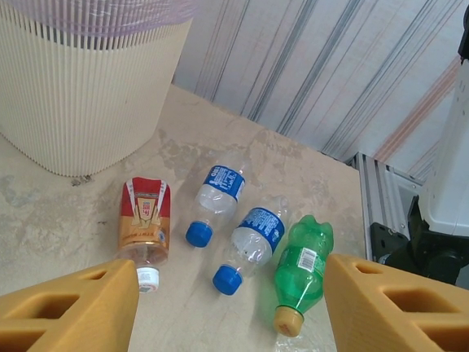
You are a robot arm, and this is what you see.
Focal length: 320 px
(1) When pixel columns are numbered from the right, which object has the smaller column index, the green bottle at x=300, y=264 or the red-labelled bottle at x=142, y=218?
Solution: The green bottle.
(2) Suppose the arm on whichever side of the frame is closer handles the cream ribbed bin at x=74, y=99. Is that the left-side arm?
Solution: Yes.
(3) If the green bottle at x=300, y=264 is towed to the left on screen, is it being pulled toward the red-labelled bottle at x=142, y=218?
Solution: Yes.
